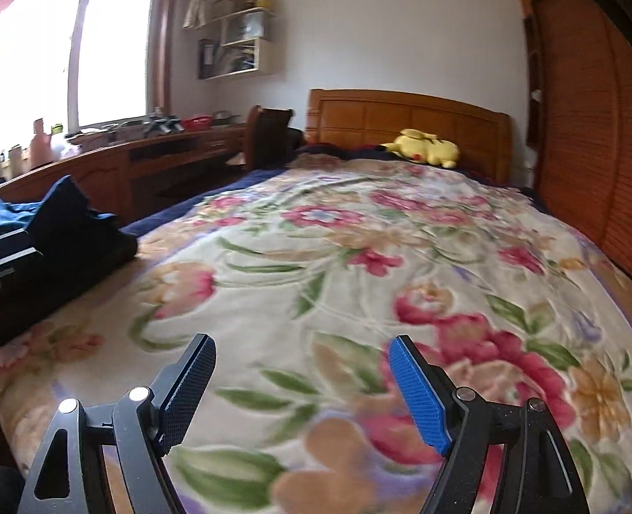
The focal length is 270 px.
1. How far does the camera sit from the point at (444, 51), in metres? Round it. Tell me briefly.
In camera coordinates, the point at (444, 51) has a depth of 1.4 m.
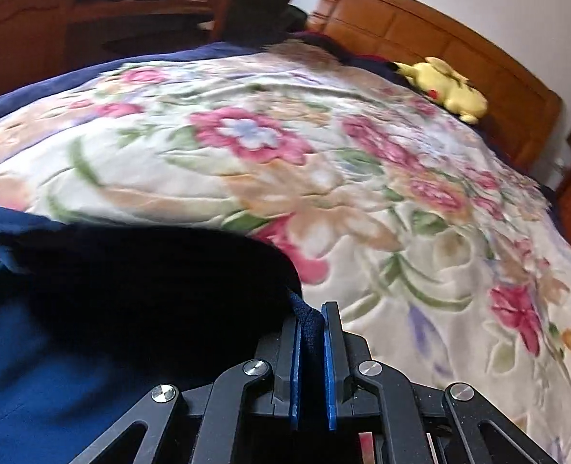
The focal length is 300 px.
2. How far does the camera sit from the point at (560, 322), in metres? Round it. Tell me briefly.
In camera coordinates, the point at (560, 322) has a depth of 0.4 m.
